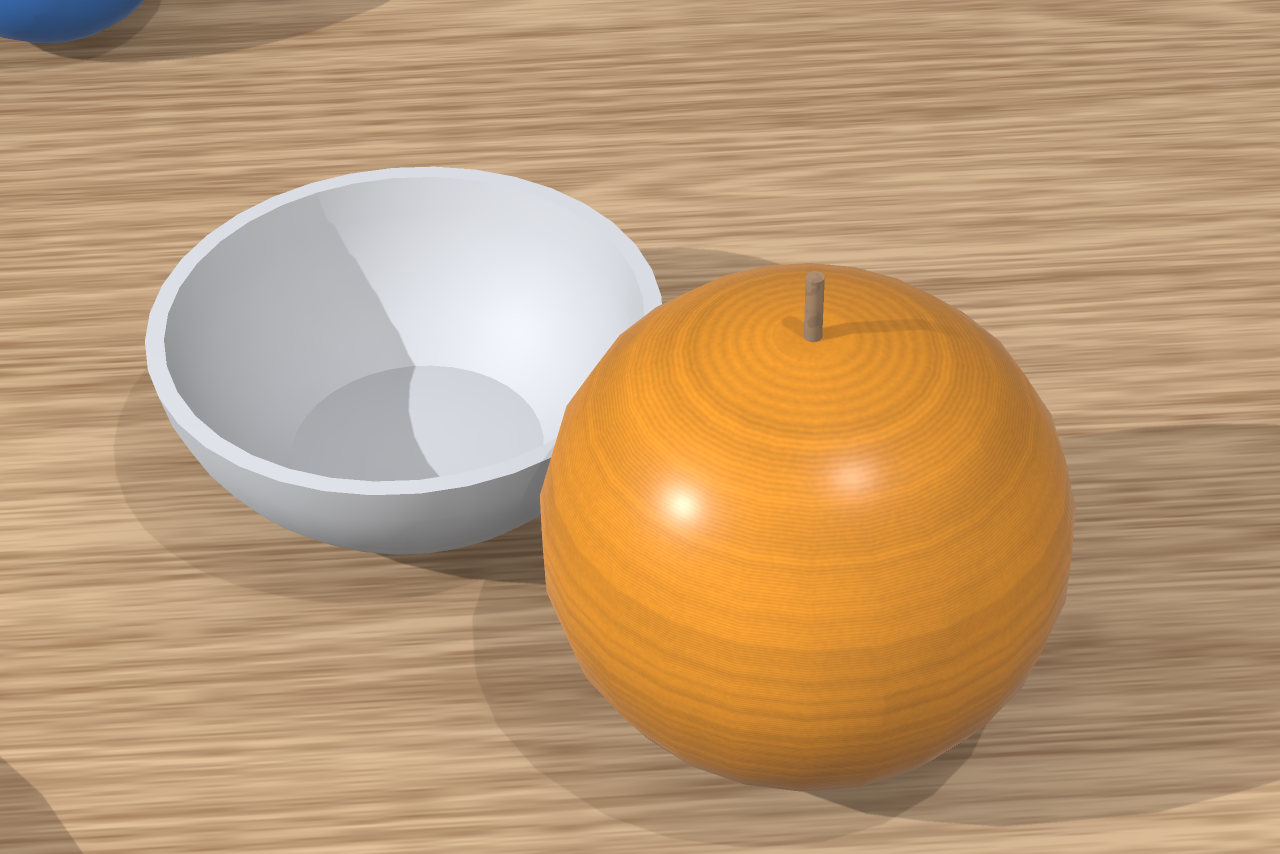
Compute the depth of pixel (1099, 387) in camera coordinates. Answer in cm. Tell me briefly.
Roughly 44.3 centimeters from the viewpoint.
Is pixel (25, 758) less than 70 centimeters from the camera?
yes
How far back from the lens is the bowl at pixel (392, 350) (cm)? Tell me briefly.
It's about 44.4 centimeters away.
In this picture, how far from the camera is pixel (939, 526) (cm)? Tell me briefly.
Maybe 33.3 centimeters.
